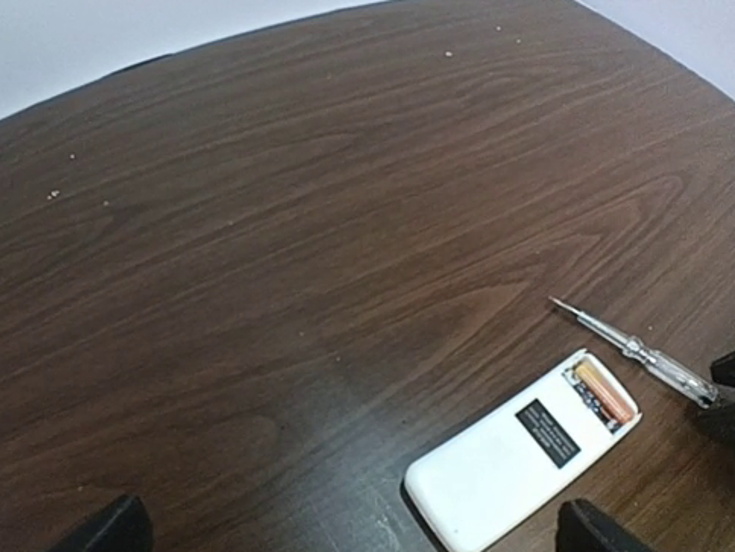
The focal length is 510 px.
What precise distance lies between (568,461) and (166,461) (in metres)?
0.204

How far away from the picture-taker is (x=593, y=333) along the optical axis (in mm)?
299

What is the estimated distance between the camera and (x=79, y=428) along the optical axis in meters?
0.244

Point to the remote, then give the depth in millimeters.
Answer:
(517, 458), 232 millimeters

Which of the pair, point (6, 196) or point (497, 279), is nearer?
point (497, 279)

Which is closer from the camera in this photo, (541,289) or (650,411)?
(650,411)

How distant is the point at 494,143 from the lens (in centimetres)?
41.3

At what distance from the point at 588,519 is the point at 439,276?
0.800 ft

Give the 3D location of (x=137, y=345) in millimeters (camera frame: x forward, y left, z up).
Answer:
(279, 136, -42)

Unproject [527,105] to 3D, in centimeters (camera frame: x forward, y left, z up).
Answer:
(45.7, -15.5, 16.2)

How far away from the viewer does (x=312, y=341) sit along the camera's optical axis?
0.947ft

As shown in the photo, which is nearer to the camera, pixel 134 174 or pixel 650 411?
pixel 650 411

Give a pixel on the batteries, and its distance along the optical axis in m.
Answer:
(603, 394), 0.259 m

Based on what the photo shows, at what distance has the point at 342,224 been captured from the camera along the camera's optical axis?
0.346m

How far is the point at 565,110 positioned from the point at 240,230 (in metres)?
0.331

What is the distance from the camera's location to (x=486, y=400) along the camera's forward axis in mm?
270

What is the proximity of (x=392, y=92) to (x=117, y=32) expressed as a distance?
12.04 inches

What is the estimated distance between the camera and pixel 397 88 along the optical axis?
46.0cm

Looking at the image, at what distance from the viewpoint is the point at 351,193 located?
0.365 metres
